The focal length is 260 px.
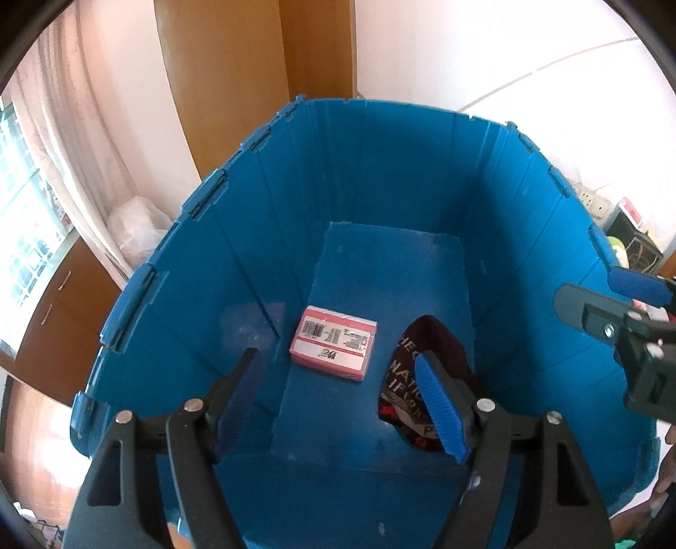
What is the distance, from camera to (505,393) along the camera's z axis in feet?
0.979

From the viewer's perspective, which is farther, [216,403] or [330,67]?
[330,67]

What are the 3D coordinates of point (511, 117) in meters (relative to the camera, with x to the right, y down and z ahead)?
(0.435, -0.417, 0.430)

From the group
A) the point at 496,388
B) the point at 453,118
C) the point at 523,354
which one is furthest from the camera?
the point at 453,118

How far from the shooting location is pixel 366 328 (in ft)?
1.315

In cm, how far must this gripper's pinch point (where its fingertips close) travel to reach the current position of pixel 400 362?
29.0

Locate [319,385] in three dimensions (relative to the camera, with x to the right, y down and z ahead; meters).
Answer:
(-0.026, 0.162, 0.402)

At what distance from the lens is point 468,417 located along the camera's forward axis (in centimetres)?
7.1

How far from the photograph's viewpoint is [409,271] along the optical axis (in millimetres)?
524

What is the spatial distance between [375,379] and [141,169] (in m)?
1.269

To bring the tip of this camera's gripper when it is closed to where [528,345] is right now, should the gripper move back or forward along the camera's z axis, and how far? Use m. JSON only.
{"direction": "forward", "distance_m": 0.143}

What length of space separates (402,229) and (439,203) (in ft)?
0.364

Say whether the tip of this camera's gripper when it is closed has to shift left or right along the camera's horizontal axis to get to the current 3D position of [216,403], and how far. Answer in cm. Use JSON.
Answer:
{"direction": "left", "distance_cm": 4.1}

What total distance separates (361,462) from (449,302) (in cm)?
33.6

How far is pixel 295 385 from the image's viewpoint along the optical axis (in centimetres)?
40.4

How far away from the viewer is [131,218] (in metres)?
0.768

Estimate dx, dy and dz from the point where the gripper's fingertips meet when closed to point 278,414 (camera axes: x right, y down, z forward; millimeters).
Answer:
(-90, 170, 243)

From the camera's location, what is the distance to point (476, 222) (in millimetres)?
496

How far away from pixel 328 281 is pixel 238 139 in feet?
1.477

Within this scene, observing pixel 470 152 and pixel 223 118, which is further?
pixel 223 118

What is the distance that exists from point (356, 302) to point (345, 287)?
1.52 inches

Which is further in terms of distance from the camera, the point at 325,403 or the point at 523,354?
the point at 325,403

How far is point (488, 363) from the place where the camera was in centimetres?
37.1

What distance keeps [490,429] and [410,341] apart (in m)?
0.351

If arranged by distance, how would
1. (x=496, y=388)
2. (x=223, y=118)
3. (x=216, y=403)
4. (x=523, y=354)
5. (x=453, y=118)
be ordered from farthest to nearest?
(x=223, y=118), (x=453, y=118), (x=496, y=388), (x=523, y=354), (x=216, y=403)

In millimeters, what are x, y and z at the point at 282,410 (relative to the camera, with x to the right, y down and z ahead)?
(-86, 201, 381)

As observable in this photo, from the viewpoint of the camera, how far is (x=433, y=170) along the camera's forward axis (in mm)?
474
